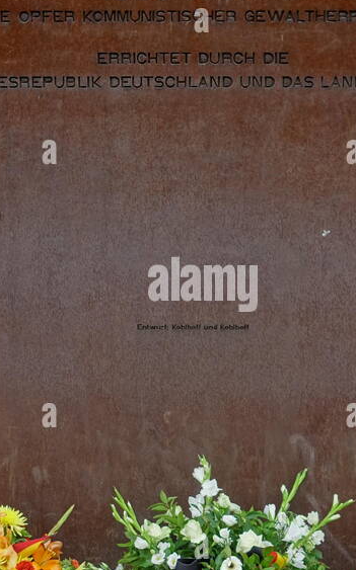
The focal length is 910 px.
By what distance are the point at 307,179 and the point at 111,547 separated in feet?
5.98

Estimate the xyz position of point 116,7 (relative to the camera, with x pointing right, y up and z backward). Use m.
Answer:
(-0.26, 1.15, -3.87)

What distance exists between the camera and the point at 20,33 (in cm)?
388

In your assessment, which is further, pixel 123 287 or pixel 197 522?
pixel 123 287

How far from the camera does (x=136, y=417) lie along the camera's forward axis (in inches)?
156

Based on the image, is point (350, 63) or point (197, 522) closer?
point (197, 522)

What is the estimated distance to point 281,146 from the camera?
3.89 meters

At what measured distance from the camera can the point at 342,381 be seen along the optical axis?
3.93 metres

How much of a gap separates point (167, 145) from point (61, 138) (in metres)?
0.45

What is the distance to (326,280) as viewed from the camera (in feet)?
12.8

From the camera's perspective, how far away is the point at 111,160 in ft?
12.8

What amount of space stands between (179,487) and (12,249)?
1.26 m

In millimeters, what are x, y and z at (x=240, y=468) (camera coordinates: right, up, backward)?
(276, -806, -3955)

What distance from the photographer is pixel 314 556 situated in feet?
10.8

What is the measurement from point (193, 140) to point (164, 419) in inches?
47.6

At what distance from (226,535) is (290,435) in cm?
90

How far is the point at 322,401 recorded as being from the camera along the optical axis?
3.94 metres

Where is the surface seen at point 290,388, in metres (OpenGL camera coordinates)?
(0.49, -0.45, -3.93)

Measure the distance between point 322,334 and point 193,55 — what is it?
1.30 meters

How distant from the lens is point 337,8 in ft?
12.6

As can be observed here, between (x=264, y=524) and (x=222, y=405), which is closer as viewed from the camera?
(x=264, y=524)
